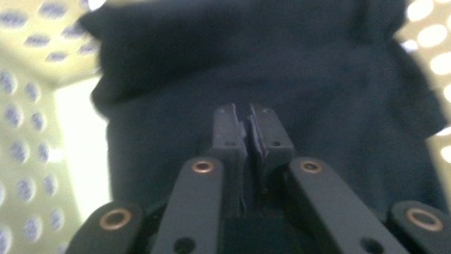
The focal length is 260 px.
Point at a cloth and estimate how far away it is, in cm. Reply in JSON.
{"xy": [272, 36], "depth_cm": 11.5}
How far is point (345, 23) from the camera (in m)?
0.125
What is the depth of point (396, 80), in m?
0.139
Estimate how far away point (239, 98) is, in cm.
11.8
